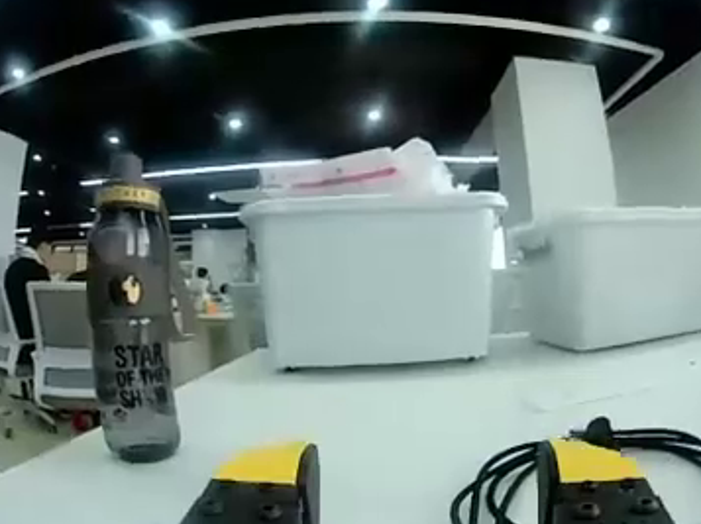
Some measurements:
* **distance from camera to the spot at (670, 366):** 40.5 cm
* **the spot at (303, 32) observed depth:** 288.7 cm
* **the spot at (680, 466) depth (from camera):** 17.6 cm
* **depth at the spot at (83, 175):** 472.6 cm
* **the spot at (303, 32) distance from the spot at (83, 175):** 381.9 cm
